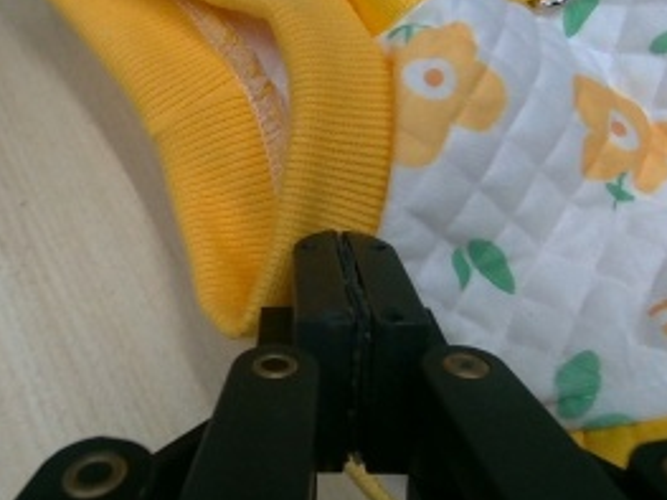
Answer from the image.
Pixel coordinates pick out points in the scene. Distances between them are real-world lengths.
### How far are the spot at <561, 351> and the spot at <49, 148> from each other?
0.128 m

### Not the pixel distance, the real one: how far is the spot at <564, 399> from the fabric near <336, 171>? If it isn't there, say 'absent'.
0.059 m

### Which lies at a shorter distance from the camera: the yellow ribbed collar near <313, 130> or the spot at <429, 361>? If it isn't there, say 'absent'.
the spot at <429, 361>

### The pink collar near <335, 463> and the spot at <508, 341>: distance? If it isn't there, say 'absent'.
absent

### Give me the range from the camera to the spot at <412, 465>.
0.078 m

